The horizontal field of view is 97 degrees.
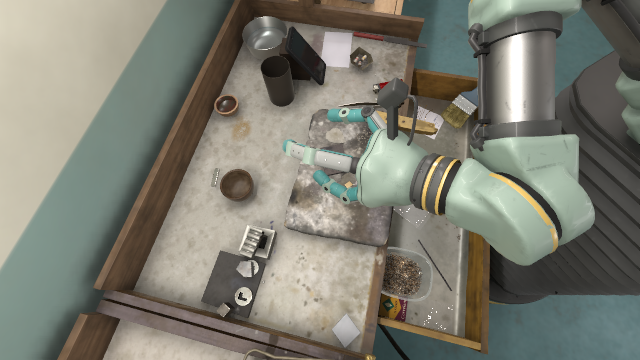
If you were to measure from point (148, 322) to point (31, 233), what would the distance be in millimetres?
226

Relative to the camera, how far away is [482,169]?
250 mm

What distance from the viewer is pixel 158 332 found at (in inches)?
21.30

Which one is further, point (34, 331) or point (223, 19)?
point (223, 19)

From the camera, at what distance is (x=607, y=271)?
2.012ft

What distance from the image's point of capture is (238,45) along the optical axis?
0.79 meters

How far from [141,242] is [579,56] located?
8.000ft

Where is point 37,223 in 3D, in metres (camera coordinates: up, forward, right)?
(-0.063, 0.409, -0.409)

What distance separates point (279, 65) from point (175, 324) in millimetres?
581

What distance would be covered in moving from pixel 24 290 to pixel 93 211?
13.9 cm

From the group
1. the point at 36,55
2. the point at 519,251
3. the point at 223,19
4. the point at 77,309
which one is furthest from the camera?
the point at 223,19

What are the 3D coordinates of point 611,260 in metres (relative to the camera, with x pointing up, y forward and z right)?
(-0.170, 0.595, 0.614)

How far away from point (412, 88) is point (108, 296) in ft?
2.92

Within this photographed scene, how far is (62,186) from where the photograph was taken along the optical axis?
0.43 meters

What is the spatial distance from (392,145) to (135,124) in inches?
20.03

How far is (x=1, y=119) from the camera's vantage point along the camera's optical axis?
1.131 feet

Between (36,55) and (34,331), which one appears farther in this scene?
(34,331)

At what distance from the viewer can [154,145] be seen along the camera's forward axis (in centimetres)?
61.0

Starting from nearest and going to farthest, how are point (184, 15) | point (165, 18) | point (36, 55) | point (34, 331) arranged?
1. point (36, 55)
2. point (34, 331)
3. point (165, 18)
4. point (184, 15)

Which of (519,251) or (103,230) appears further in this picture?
(103,230)

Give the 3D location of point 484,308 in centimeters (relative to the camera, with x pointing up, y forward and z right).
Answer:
(-25.6, 56.3, 32.8)

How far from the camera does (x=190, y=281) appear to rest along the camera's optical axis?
1.883ft

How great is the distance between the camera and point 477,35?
24.0 cm
